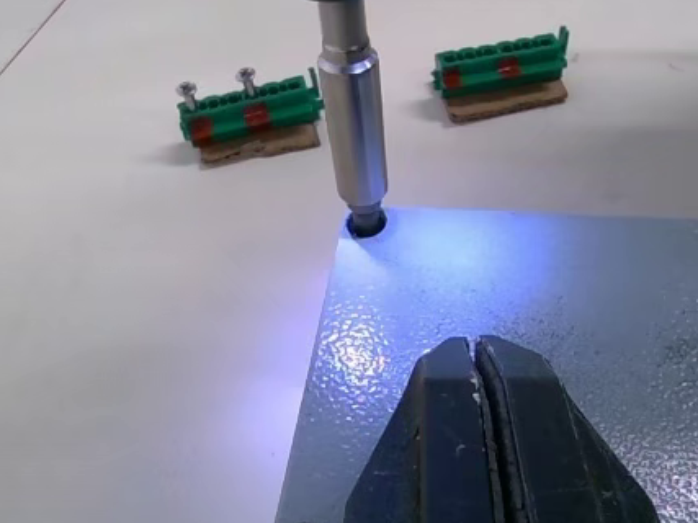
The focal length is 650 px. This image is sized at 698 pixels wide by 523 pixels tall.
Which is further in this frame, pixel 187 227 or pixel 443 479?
pixel 187 227

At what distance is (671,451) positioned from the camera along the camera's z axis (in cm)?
8.8

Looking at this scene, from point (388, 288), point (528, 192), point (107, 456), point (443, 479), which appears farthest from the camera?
point (528, 192)

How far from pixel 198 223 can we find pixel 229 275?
26mm

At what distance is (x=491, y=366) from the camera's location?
3.43 inches

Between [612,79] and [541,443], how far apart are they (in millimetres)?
200

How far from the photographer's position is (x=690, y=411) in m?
0.09

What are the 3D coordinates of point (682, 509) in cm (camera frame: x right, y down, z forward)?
(4.6, 3.4, 8.2)

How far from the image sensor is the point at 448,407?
0.08 meters

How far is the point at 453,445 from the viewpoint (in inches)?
2.69

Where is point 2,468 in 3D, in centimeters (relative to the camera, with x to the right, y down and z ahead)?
(-8.2, 4.9, 15.6)

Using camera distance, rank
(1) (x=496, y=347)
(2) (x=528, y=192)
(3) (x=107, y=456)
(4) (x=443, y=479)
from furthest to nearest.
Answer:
(2) (x=528, y=192) > (3) (x=107, y=456) > (1) (x=496, y=347) > (4) (x=443, y=479)

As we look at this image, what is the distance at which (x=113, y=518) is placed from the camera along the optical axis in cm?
14.4

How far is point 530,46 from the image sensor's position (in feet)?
0.73

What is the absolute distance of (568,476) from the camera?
63mm

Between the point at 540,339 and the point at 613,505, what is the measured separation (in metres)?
0.04

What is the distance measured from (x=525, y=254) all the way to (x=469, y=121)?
12.0 centimetres

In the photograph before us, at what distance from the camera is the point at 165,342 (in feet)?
0.57

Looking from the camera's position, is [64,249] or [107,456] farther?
[64,249]

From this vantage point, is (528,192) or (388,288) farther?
(528,192)

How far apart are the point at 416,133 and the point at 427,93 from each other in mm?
23

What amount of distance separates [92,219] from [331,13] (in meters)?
0.14

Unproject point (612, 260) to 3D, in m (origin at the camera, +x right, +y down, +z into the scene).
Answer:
(0.047, 0.000, 0.112)
